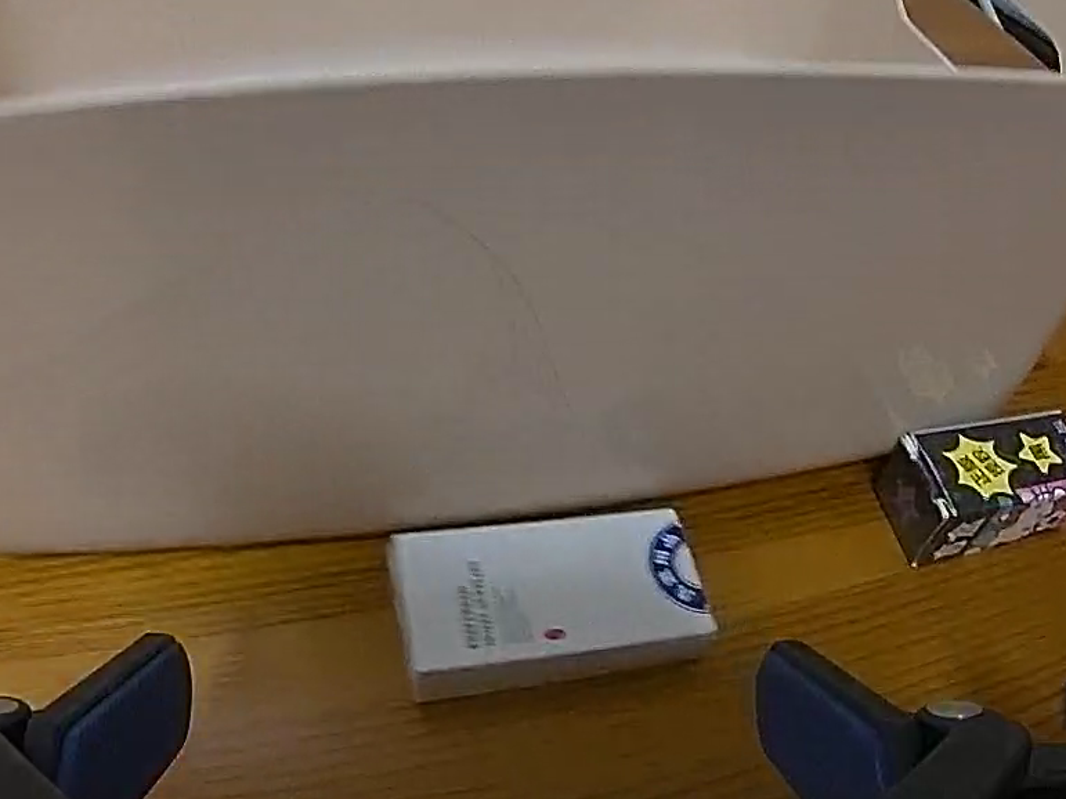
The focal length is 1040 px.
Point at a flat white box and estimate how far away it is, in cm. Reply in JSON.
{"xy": [553, 619], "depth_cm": 19.3}
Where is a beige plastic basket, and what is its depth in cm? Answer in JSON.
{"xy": [422, 278], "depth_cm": 15.0}
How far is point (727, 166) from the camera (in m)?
0.142
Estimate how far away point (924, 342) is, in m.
0.193
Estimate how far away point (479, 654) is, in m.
0.187
